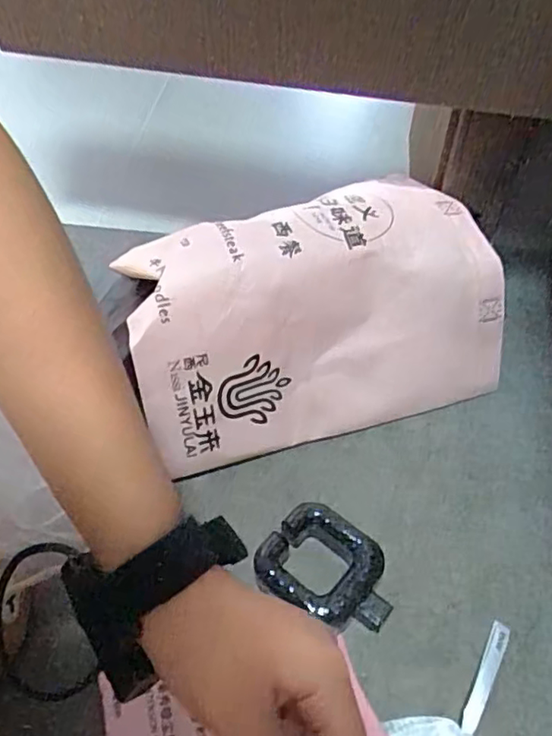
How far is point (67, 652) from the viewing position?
1.211 ft

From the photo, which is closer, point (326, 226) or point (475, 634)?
point (475, 634)

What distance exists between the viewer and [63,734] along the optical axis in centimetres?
36.3

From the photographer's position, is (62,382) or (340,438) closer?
(62,382)

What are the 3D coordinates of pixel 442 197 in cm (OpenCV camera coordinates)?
(15.1, -15.4, 55.4)

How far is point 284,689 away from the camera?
222mm

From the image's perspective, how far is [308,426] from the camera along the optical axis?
512 millimetres

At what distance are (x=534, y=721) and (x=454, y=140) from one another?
48.1cm

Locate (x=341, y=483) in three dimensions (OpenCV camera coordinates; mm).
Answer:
(54, 96, 496)

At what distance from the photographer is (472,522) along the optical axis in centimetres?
47.6

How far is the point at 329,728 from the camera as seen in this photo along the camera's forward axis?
224mm

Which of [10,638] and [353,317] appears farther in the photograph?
[353,317]

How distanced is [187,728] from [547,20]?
0.516 meters

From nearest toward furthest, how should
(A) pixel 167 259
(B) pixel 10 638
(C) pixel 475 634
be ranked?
(B) pixel 10 638, (C) pixel 475 634, (A) pixel 167 259

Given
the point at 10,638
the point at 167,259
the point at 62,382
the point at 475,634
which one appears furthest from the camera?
the point at 167,259

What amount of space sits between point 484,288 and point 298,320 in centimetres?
16.8

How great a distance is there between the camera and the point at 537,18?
0.399 metres

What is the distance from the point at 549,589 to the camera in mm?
445

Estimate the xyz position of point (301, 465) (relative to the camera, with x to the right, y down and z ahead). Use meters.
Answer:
(0.022, 0.082, 0.507)

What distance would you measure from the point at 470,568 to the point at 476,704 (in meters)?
0.096

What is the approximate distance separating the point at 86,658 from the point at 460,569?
0.274 meters

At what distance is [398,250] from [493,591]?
10.79 inches

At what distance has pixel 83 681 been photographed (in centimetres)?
37.1
